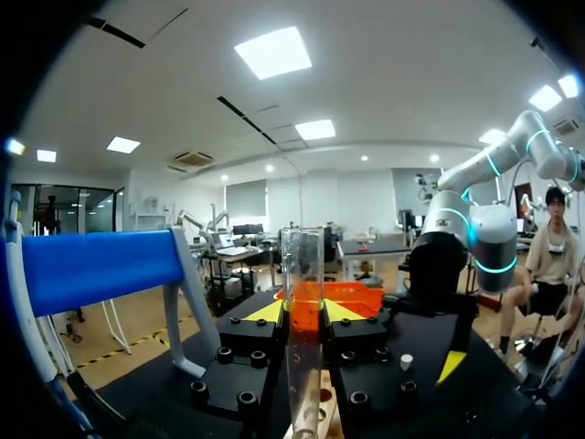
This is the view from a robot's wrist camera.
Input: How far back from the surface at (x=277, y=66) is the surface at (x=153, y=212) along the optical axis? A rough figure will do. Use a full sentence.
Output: The surface at (x=153, y=212) is farther from the camera than the surface at (x=277, y=66) by 2.2 metres.
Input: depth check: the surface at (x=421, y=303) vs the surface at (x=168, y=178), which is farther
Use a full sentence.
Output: Comparing the surface at (x=168, y=178) and the surface at (x=421, y=303), the more distant object is the surface at (x=168, y=178).
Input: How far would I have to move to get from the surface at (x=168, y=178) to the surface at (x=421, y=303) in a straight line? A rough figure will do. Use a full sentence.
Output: The surface at (x=168, y=178) and the surface at (x=421, y=303) are 5.6 metres apart.
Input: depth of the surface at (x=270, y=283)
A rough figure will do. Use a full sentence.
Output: Relative to the camera, the surface at (x=270, y=283) sits at a depth of 3.3 metres.
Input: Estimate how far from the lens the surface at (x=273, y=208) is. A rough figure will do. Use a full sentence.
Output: The image puts the surface at (x=273, y=208) at a depth of 5.6 metres.
